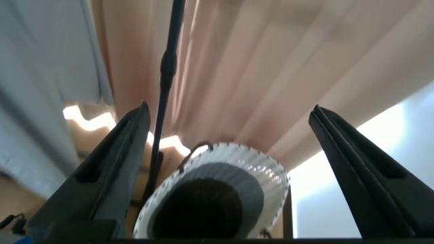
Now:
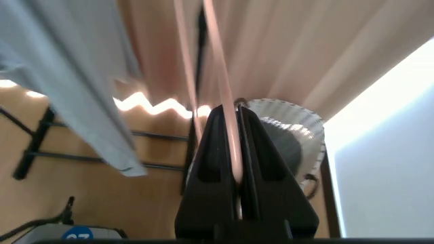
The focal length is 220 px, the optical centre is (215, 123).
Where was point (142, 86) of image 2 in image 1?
[111, 108]
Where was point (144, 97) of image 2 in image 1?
[111, 119]
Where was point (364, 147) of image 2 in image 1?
[326, 205]
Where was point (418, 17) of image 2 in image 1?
[382, 92]
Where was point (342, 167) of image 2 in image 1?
[304, 222]
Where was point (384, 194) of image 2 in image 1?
out of view
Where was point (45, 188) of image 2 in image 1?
out of view
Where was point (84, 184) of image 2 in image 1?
[21, 207]
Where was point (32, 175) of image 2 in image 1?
out of view
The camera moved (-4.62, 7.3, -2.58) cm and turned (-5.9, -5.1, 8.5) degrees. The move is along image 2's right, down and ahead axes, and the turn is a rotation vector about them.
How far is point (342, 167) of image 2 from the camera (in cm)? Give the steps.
Match in image 1: (304, 222)
Lens distortion: small
Corrected for the turn = (304, 222) rotated by (5.9, 5.1, -8.5) degrees = (336, 184)
Shift in y = 184 - 167 = 17 px
Pixels from centre = 184 - 123 = 61 px
Depth = (focal length * move down - pixels from centre * move ahead) / shift = (220 * 7.3 - 61 * (-2.58)) / 17 = (1606 - (-157.38)) / 17 = 1763.38 / 17 = 103.7 cm
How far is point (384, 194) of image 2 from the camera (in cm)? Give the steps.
Match in image 1: out of view, so can't triangulate
Depth ~ 83.0 cm
